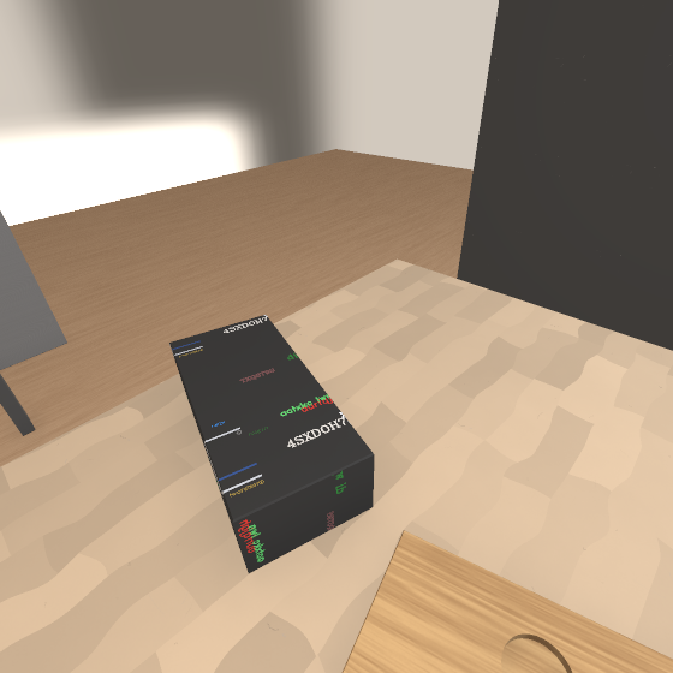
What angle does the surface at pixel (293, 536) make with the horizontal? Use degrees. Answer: 90
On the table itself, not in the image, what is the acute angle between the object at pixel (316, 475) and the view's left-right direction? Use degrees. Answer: 62
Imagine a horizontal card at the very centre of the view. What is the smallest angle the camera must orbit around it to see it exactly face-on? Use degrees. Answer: 55
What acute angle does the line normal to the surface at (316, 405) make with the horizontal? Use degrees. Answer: 90
